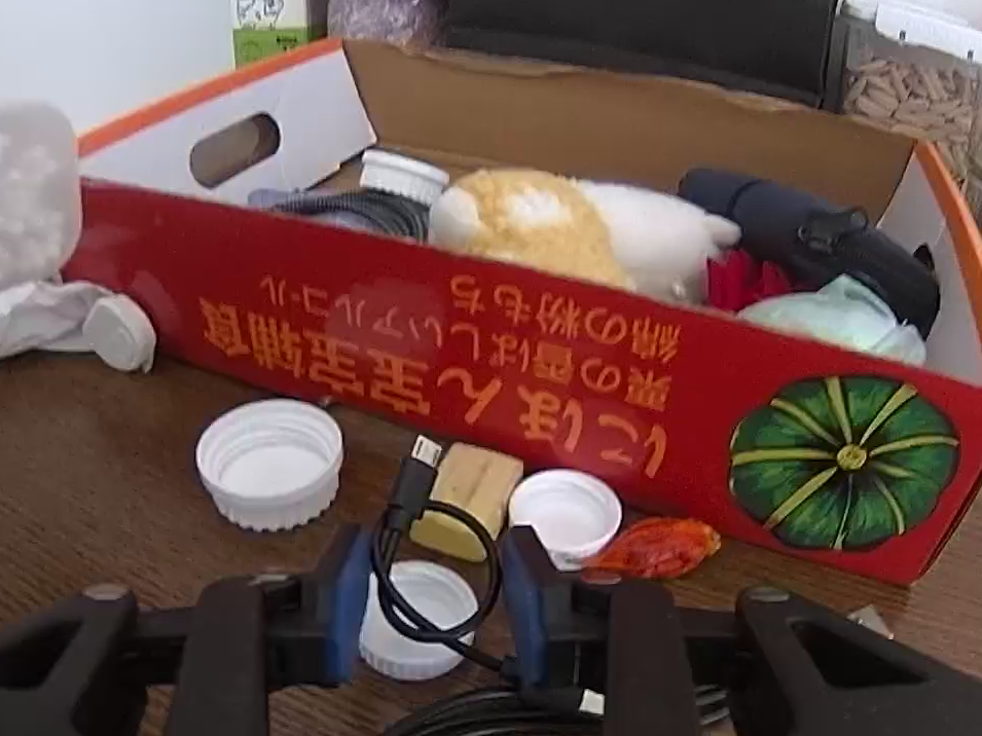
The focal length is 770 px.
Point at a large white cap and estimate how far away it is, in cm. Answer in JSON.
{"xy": [269, 463], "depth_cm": 21.2}
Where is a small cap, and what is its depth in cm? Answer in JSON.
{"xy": [562, 509], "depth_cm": 20.3}
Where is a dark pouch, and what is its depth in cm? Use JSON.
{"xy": [804, 236], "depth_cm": 22.6}
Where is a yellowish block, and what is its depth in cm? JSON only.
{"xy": [470, 488], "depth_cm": 20.6}
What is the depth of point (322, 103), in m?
0.412
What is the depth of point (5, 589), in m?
0.185
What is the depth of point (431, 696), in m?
0.166
